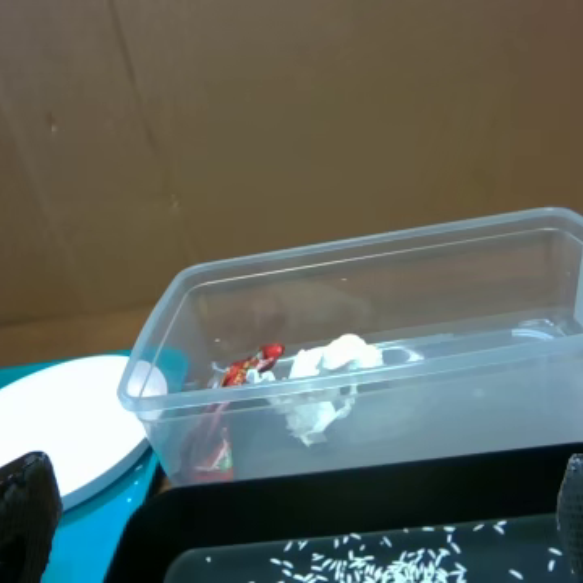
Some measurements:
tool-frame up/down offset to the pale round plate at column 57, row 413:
down by 8.4 in
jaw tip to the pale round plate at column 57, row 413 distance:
16.6 in
